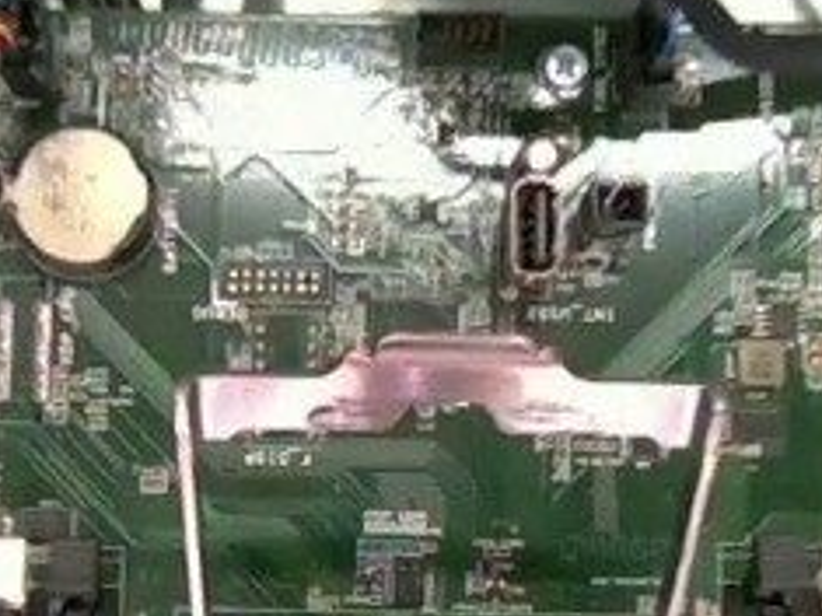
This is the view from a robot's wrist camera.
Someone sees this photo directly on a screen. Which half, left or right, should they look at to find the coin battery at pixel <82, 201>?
Left.
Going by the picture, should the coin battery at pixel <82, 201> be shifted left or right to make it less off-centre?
Right.
